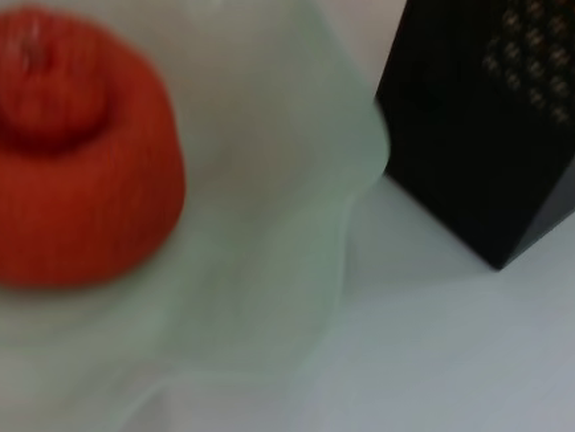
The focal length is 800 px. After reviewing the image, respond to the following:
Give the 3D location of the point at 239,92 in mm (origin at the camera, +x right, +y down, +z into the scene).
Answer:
(-17, -43, 283)

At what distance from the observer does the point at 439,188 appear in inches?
11.06

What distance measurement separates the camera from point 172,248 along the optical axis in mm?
268

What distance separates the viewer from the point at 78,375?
0.237 metres

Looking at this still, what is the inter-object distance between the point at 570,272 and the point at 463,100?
0.081 meters

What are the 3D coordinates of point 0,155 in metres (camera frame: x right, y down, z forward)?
(-0.081, -0.017, 0.226)

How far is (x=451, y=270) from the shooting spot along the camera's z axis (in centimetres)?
28.2

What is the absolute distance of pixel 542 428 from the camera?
25.0cm

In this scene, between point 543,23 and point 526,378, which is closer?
point 543,23

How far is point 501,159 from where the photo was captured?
0.830 ft

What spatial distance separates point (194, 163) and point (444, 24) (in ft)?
0.329

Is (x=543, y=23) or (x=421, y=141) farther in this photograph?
(x=421, y=141)

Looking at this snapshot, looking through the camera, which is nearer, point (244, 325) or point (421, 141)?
point (244, 325)

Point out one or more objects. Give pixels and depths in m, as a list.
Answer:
- pen holder [516,113]: 0.240 m
- plate [251,297]: 0.240 m

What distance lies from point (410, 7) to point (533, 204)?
72mm

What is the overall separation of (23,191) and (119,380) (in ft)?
0.200

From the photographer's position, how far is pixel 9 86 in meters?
0.230

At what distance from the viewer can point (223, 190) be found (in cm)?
28.1
